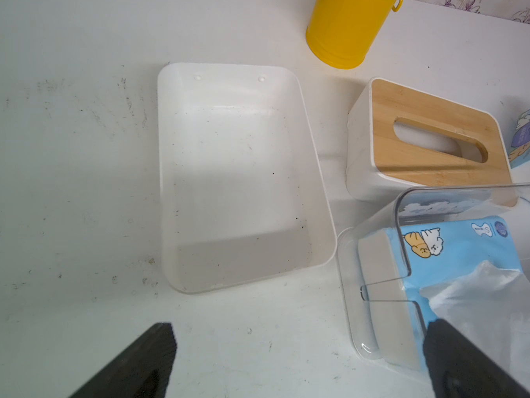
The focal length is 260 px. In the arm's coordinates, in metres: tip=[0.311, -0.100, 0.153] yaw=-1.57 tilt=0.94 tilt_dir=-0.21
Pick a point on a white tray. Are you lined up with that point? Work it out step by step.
White tray: pixel (247, 217)
Going straight down, the gripper lands at: (254, 323)
Error right in the image: about -0.013 m
Error up in the image: about 0.086 m
Image right, in the arm's axes = (cos(yaw), sin(yaw)) = (cos(-1.57), sin(-1.57)) = (0.001, -1.000)
Image up, in the arm's axes = (-sin(yaw), cos(yaw)) = (1.000, 0.001)
Move = error right * image right + error up * image up = -0.013 * (0.001, -1.000) + 0.086 * (1.000, 0.001) = (0.086, 0.013) m
New position = tip + move = (0.311, -0.100) + (0.086, 0.013) = (0.397, -0.087) m
Distance to move = sqrt(0.086^2 + 0.013^2) = 0.087 m
Lined up (within 0.02 m)? 0.087 >= 0.02, so no
